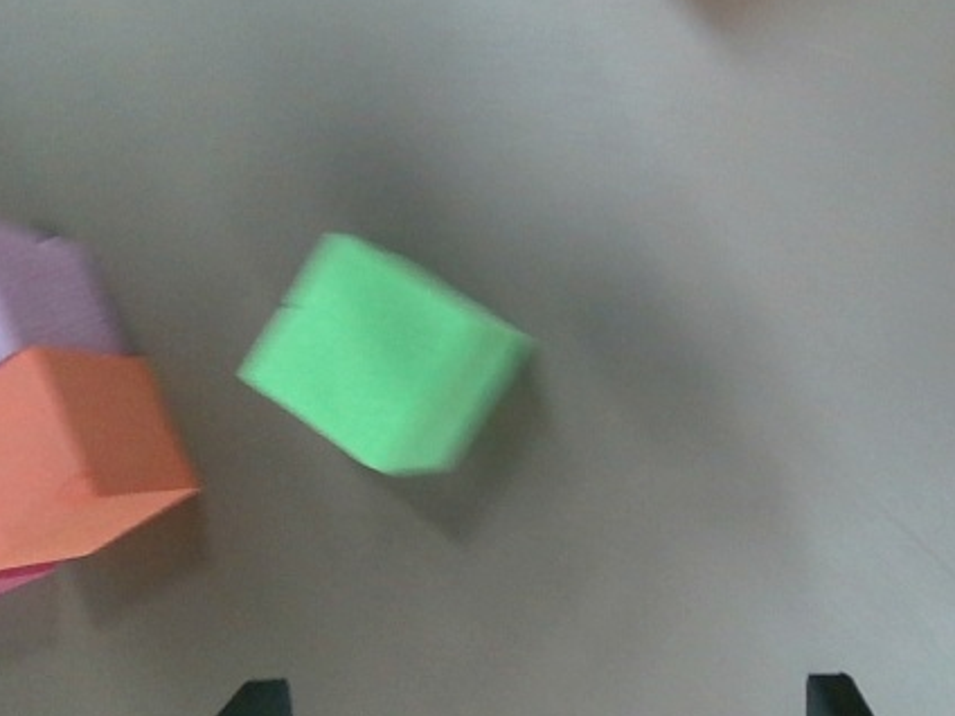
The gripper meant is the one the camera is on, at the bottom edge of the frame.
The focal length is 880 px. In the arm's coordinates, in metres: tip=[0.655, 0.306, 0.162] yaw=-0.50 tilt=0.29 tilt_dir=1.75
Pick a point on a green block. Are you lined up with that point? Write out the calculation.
Green block: at (386, 350)
Spot straight below the gripper: (657, 578)
Gap right in the picture ≈ -0.081 m
Gap up in the picture ≈ 0.081 m
Picture right, in the arm's axes = (cos(yaw), sin(yaw)) = (cos(-0.50), sin(-0.50)) = (0.878, -0.479)
Picture up, in the arm's axes = (-sin(yaw), cos(yaw)) = (0.479, 0.878)
Move = gap right × picture right + gap up × picture up = -0.081 × (0.878, -0.479) + 0.081 × (0.479, 0.878) = (-0.032, 0.110) m
New position = tip + move = (0.655, 0.306) + (-0.032, 0.110) = (0.623, 0.416) m
Length of the move = √((-0.032)² + 0.110²) = 0.115 m
Lined up (within 0.02 m)? 0.115 ≥ 0.02, so no
